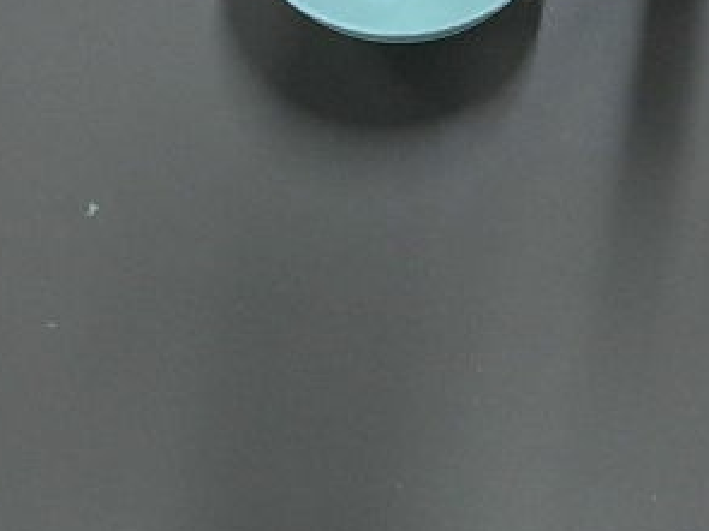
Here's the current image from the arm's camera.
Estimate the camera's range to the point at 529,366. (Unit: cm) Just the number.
44.2

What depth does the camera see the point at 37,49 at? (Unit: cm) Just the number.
47.2

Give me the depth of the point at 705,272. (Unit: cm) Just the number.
43.9

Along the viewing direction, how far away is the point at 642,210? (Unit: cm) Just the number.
44.4

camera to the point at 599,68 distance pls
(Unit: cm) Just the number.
45.1

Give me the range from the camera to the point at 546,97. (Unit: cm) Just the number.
45.2

